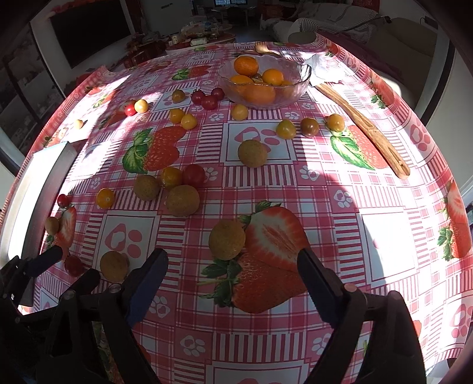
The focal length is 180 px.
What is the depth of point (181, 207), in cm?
13.8
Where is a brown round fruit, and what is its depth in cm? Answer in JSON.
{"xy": [252, 152], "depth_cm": 15.5}
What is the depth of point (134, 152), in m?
0.20
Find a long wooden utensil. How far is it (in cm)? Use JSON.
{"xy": [368, 128], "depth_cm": 17.4}
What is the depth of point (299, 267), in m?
0.10
